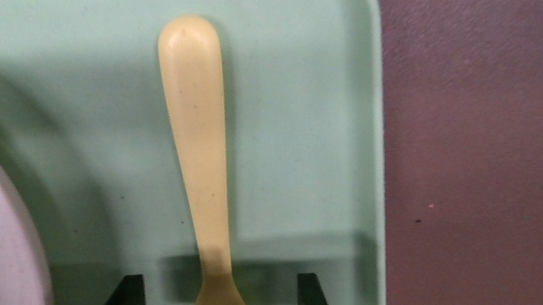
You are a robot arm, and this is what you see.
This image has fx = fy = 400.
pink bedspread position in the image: no pink bedspread visible
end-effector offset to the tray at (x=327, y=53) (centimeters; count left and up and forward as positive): [-3.9, +9.5, -1.2]
